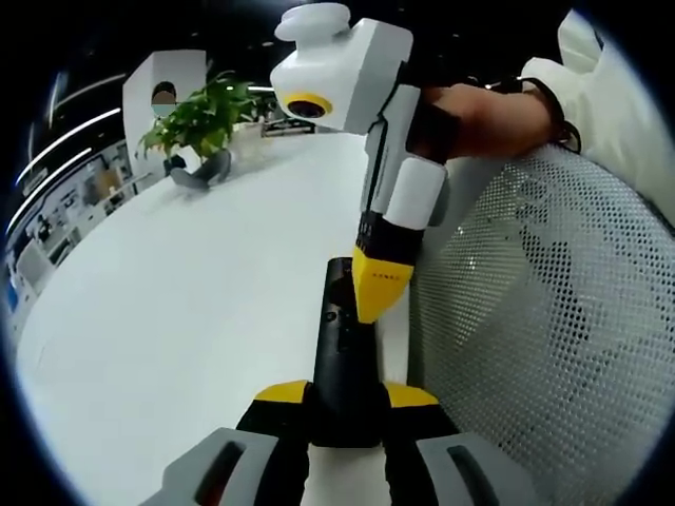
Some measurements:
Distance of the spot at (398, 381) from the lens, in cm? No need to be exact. The depth is 12 cm.
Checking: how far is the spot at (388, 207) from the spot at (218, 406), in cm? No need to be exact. Around 16 cm, point to point.
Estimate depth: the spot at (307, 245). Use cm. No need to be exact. Around 24 cm.
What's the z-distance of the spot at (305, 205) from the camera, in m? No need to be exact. 0.33 m or so.
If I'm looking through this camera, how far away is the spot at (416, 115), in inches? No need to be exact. I'd say 3 in.
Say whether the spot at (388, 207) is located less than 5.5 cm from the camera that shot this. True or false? False
